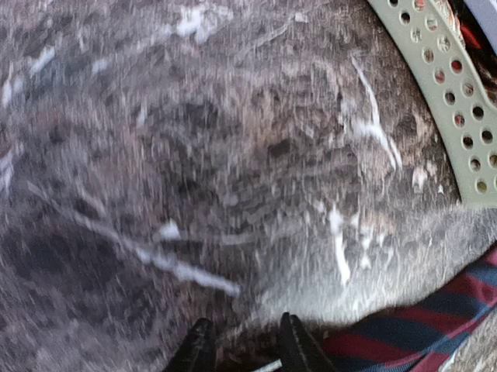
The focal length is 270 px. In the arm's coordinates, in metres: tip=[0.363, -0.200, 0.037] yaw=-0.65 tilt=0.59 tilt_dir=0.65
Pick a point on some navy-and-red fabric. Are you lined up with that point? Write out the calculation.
Navy-and-red fabric: at (411, 339)
Where the gripper would land: (239, 311)
Gap right in the picture ≈ 0.086 m
Gap up in the picture ≈ -0.024 m
Picture right, in the arm's axes = (cos(yaw), sin(yaw)) = (cos(-0.65), sin(-0.65)) = (0.796, -0.605)
Picture up, in the arm's axes = (-sin(yaw), cos(yaw)) = (0.605, 0.796)
Move = gap right × picture right + gap up × picture up = 0.086 × (0.796, -0.605) + (-0.024) × (0.605, 0.796) = (0.054, -0.071) m
New position = tip + move = (0.363, -0.200) + (0.054, -0.071) = (0.417, -0.271) m
Distance to move = √(0.054² + (-0.071)²) = 0.089 m
Lined up (within 0.02 m)? 0.089 ≥ 0.02, so no
